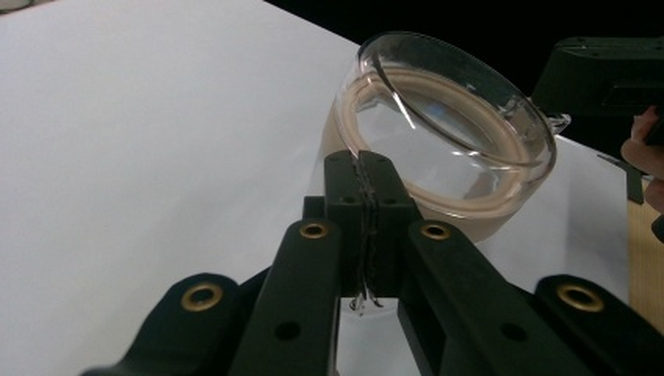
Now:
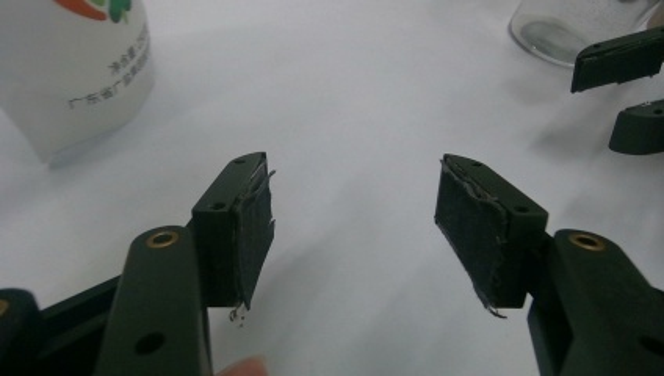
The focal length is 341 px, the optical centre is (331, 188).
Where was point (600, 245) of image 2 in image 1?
on the gripper
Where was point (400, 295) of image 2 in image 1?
out of view
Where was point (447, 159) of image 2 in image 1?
on the gripper
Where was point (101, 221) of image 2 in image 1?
out of view
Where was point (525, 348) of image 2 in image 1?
out of view
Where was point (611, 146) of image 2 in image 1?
moved
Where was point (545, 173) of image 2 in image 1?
out of view
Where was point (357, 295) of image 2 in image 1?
out of view
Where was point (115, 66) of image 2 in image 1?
out of view
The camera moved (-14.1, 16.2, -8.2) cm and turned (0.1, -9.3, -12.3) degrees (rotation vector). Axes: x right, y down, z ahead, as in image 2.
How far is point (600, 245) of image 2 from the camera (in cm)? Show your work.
In image 1: it moves with the camera, so can't triangulate
Depth ~ 6.9 cm
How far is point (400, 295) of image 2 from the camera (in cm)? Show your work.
In image 1: out of view, so can't triangulate
Depth ~ 13.5 cm
